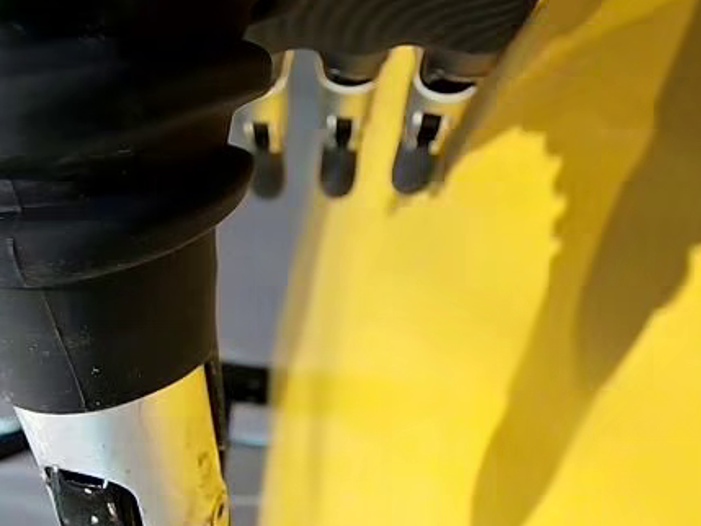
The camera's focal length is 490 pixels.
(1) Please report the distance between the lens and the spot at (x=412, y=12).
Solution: ~9.0 centimeters
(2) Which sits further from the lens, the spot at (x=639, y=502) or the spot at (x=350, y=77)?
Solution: the spot at (x=350, y=77)
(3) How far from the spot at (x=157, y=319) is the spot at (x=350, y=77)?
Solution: ~9.4 centimeters
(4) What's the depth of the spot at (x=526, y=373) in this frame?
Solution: ~15.2 centimeters
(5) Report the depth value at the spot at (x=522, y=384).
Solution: ~15.3 centimeters
